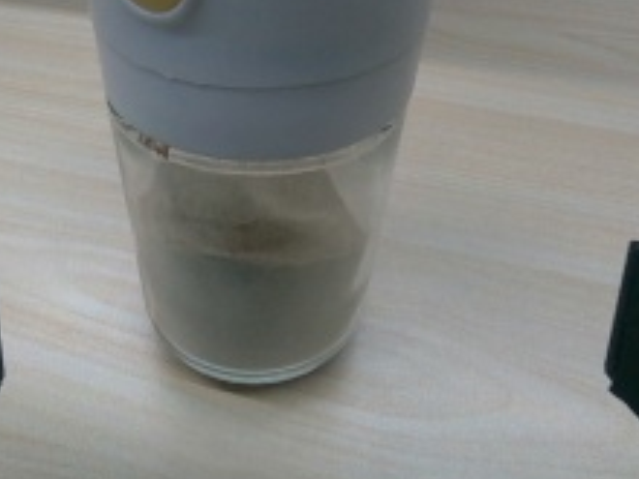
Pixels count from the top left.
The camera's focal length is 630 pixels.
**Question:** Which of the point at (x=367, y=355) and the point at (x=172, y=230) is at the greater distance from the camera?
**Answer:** point at (x=367, y=355)

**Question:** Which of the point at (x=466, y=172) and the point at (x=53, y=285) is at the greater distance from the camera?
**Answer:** point at (x=466, y=172)

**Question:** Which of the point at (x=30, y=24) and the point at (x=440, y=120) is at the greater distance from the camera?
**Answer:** point at (x=30, y=24)

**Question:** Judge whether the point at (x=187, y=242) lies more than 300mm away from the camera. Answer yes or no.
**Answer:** No.

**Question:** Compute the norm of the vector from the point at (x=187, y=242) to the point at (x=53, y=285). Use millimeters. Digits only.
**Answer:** 84

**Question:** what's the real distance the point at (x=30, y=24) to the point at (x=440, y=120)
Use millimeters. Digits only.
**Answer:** 195

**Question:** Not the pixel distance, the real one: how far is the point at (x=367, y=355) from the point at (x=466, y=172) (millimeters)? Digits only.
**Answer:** 87

